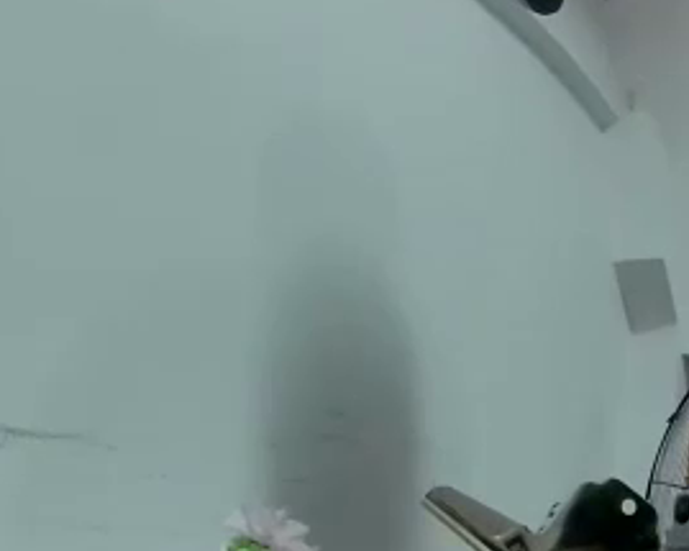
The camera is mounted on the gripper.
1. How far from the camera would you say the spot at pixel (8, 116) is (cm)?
33.8 centimetres.
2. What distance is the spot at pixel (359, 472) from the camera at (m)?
0.470 metres.
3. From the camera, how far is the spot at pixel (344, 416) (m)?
0.475 metres.
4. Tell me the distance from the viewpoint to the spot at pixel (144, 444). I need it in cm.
33.1 centimetres.
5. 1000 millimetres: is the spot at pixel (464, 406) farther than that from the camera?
No.
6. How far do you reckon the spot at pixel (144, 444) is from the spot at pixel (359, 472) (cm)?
28.5 centimetres.
